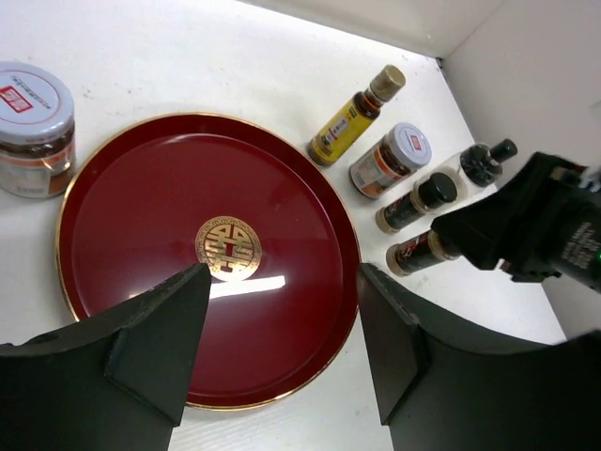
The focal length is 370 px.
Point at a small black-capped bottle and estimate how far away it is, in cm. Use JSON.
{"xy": [437, 192], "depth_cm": 41.7}
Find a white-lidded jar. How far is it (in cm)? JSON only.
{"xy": [36, 101], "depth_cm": 25.0}
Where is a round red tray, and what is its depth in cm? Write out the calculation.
Pixel: (182, 190)
Edge pixels: (88, 160), (339, 349)
Apparent size = sqrt((339 - 88)^2 + (349 - 160)^2) = 314 px
True size: about 29.6 cm
Distance = focal length * true size / apparent size = 370 * 29.6 / 314 = 34.9 cm
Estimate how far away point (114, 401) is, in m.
0.074
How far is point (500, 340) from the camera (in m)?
0.071
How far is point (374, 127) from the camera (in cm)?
58.0
